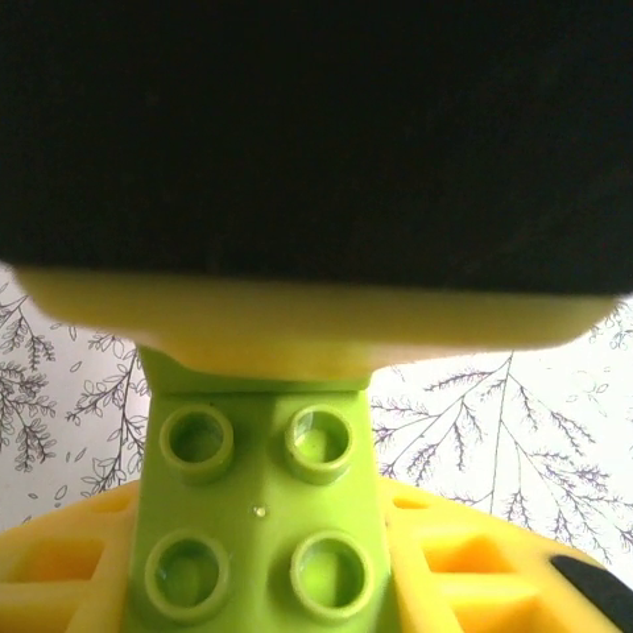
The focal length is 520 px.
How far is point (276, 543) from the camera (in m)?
0.06
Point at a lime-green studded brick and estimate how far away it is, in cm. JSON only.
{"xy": [260, 537], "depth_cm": 6.1}
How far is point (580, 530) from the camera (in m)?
0.16
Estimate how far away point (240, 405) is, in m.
0.07
